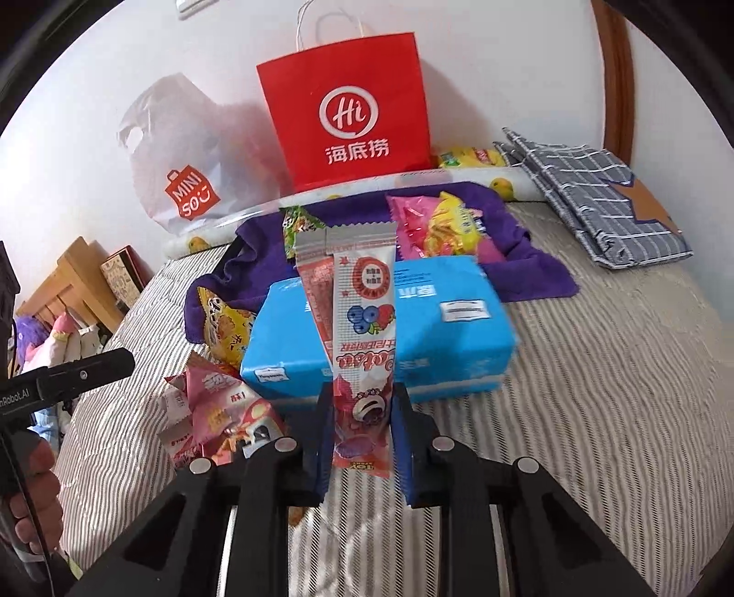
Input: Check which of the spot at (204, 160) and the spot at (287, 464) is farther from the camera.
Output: The spot at (204, 160) is the farther one.
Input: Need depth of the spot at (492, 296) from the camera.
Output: Looks like 154 millimeters.
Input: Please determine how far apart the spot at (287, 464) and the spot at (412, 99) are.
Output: Approximately 429 millimeters.
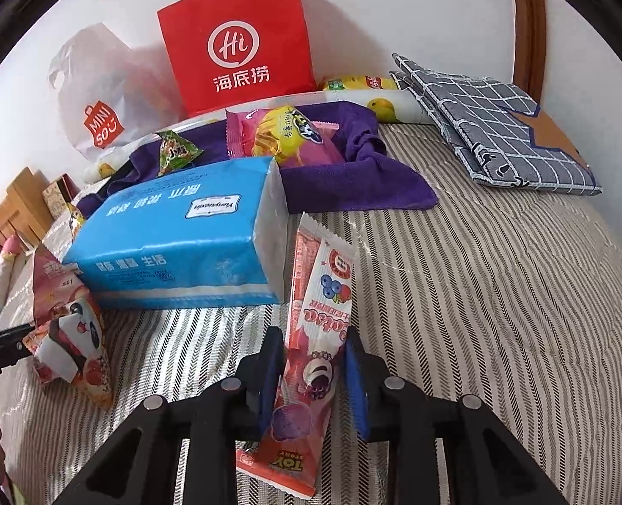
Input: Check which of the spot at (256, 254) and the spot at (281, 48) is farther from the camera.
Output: The spot at (281, 48) is the farther one.
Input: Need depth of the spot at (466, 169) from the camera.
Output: Looks like 234 millimeters.
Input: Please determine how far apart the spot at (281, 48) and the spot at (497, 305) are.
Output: Approximately 411 millimeters.
